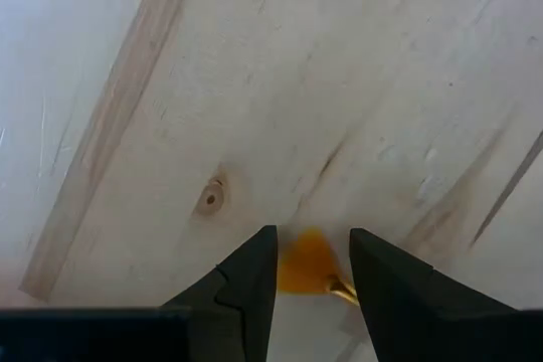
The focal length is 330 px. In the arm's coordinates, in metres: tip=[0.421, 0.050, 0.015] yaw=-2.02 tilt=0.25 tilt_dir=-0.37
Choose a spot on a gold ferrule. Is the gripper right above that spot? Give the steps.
Gold ferrule: at (342, 293)
Where the gripper would land: (314, 240)
Offset right in the picture ~ 0.010 m
Offset up in the picture ~ -0.018 m
Picture right, in the arm's axes = (cos(yaw), sin(yaw)) = (cos(-2.02), sin(-2.02)) = (-0.434, -0.901)
Picture up, in the arm's axes = (-sin(yaw), cos(yaw)) = (0.901, -0.434)
Move = offset right * picture right + offset up * picture up = 0.010 * (-0.434, -0.901) + (-0.018) * (0.901, -0.434) = (-0.021, -0.001) m
New position = tip + move = (0.421, 0.050) + (-0.021, -0.001) = (0.400, 0.049) m
Length of the move = sqrt((-0.021)**2 + (-0.001)**2) = 0.021 m
Lined up (within 0.02 m)? 0.021 >= 0.02, so no
